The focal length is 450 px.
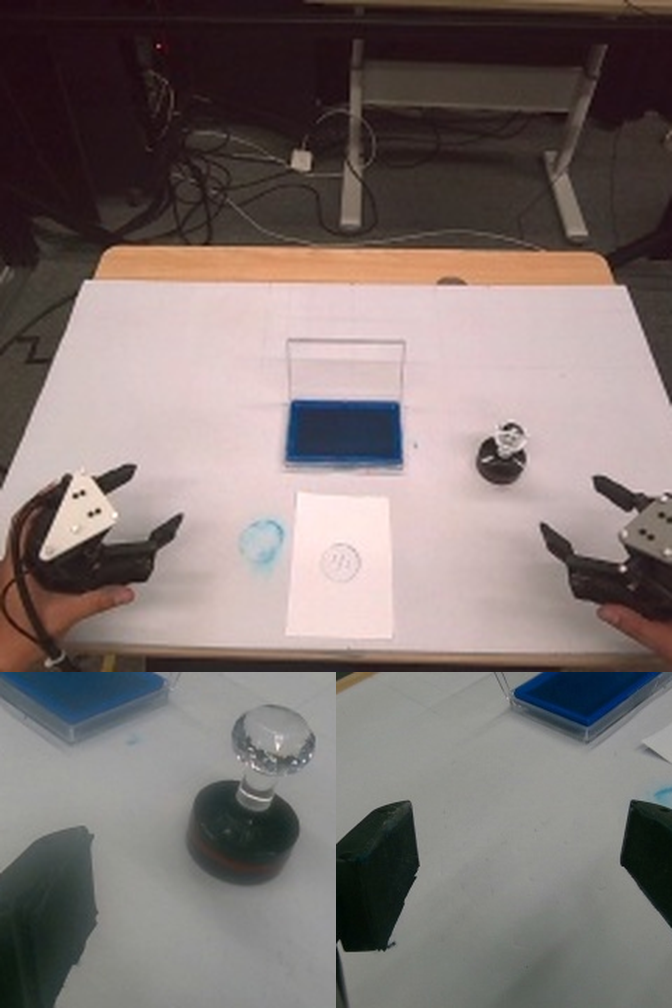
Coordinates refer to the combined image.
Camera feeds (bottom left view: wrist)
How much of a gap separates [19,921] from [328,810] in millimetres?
229

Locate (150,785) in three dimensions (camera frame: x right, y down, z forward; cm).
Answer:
(-0.9, -3.0, 25.1)

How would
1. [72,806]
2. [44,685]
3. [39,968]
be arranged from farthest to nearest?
1. [44,685]
2. [72,806]
3. [39,968]

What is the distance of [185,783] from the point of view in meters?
0.258

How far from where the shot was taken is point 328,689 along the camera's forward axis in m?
0.375

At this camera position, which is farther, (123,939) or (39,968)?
(123,939)

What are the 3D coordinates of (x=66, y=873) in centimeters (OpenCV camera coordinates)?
(-1.8, 0.6, 8.3)

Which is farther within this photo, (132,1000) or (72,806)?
(72,806)

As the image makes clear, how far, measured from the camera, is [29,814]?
0.732ft

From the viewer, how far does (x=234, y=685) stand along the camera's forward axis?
1.158 feet

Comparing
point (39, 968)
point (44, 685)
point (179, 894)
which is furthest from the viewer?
point (44, 685)

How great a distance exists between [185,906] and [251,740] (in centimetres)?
7.7

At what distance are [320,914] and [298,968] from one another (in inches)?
1.32

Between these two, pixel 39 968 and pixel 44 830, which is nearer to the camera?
pixel 39 968

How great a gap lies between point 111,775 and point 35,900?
18.7 cm

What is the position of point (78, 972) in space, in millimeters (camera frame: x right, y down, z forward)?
(-33, 50, 171)

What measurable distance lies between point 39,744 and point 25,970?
21.3cm

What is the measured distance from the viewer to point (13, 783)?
0.237 meters

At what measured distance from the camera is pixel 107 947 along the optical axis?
179mm

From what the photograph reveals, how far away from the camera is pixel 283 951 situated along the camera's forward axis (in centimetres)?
18.8

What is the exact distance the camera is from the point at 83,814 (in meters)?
0.228

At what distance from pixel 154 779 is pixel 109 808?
3.6 cm

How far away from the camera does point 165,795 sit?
0.248 m
